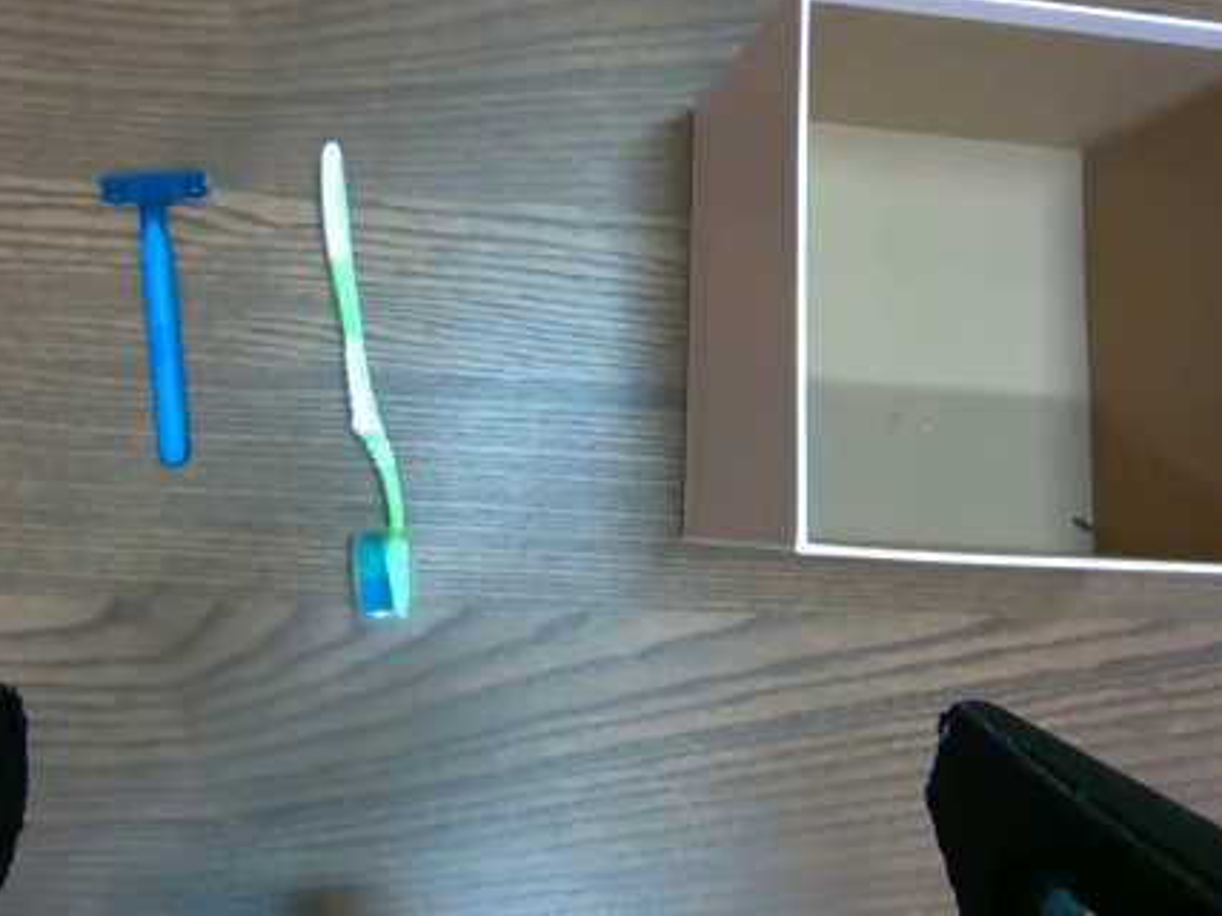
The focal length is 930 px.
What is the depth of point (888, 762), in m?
0.38
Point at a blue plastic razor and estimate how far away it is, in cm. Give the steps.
Pixel: (153, 190)
Edges: (154, 173), (154, 425)
Apparent size = 425 − 173 = 252 px
True size ≈ 9.8 cm
Depth = focal length × true size / apparent size = 930 × 9.8 / 252 = 36.2 cm
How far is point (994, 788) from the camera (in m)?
0.08
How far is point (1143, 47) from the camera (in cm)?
32.9
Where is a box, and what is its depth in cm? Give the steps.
Pixel: (1011, 385)
Edges: (1008, 562), (1028, 2)
Apparent size = √((1028 − 1008)² + (562 − 2)²) = 560 px
True size ≈ 22.3 cm
Depth = focal length × true size / apparent size = 930 × 22.3 / 560 = 37.0 cm
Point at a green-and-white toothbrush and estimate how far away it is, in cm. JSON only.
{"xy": [382, 545], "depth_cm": 35.3}
